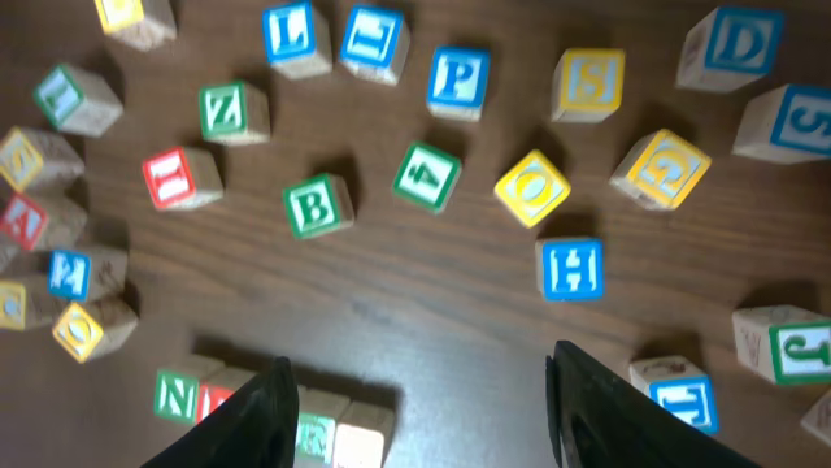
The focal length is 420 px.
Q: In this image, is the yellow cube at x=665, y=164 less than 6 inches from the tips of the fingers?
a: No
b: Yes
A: a
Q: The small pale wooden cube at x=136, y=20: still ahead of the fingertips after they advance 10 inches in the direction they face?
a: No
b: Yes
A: a
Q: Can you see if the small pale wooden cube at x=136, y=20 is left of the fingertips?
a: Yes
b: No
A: a
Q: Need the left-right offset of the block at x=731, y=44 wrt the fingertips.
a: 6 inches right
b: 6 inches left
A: a
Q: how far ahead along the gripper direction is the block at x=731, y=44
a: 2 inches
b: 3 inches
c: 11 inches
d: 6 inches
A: d
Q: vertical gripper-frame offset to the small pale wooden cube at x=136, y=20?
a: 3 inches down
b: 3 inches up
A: b
